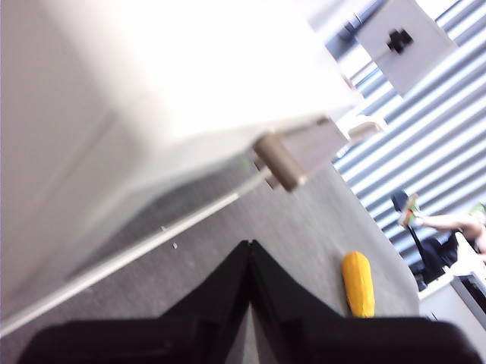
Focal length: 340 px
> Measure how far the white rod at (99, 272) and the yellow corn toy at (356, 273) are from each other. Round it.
About 0.41 metres.
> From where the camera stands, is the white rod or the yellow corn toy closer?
The white rod.
